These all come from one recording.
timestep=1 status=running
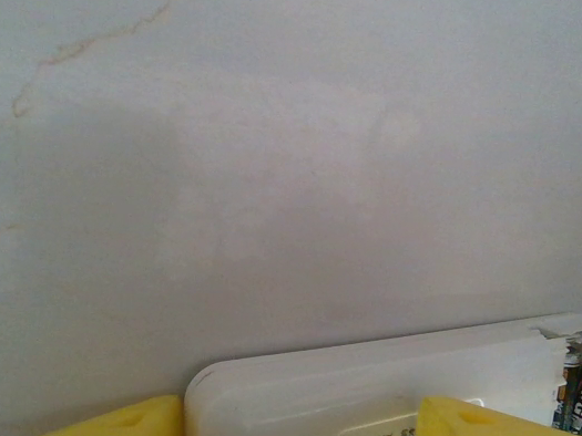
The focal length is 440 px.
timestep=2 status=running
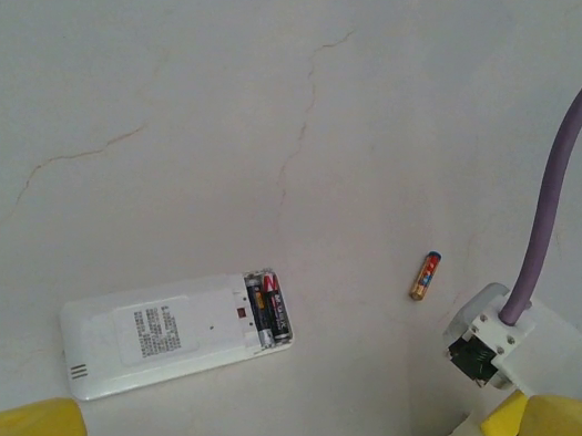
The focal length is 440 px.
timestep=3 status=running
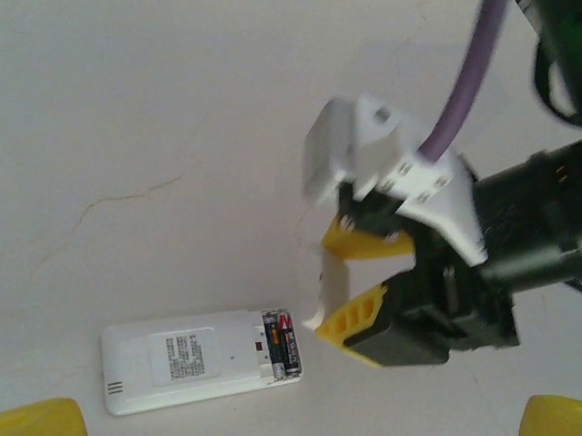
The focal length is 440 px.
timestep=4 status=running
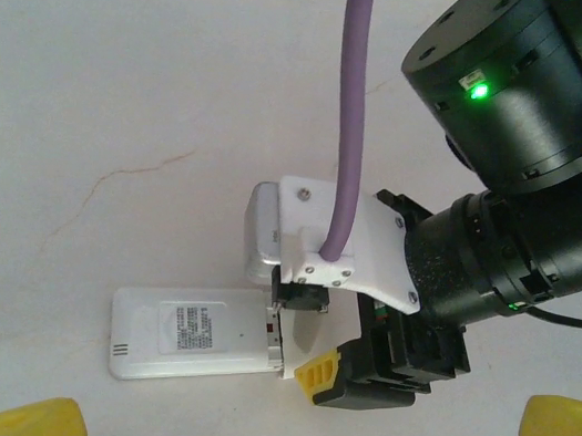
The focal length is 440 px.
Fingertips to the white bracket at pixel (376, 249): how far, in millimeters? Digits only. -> 113
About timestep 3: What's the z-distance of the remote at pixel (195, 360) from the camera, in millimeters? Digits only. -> 270
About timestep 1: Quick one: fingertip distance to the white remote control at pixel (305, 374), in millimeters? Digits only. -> 11
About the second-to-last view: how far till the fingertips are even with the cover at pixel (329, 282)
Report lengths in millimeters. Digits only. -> 160
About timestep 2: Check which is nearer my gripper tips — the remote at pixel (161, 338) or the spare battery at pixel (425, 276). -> remote
